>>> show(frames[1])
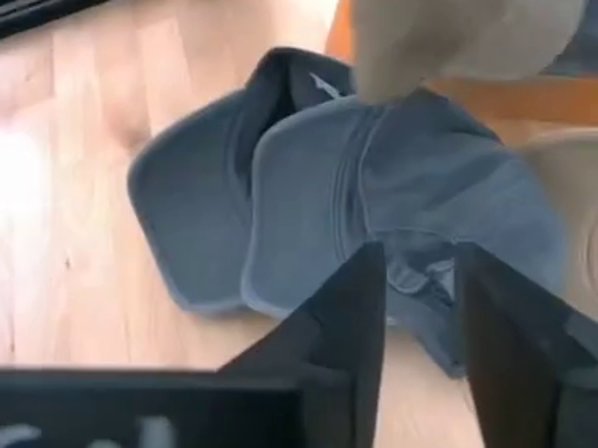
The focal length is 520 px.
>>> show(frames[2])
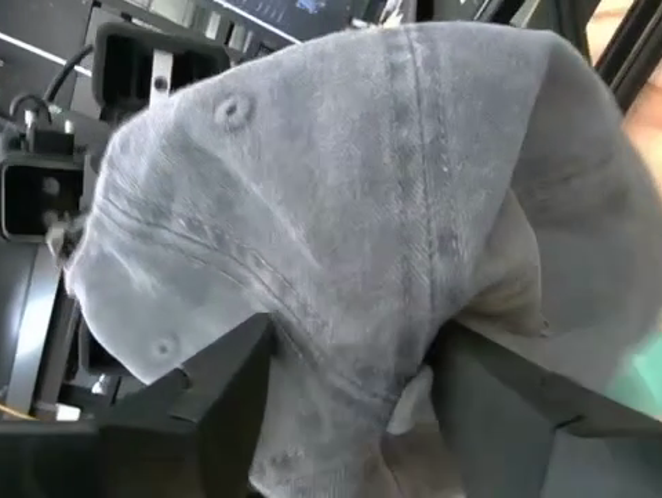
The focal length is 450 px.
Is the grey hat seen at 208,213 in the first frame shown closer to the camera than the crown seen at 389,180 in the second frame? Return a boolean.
false

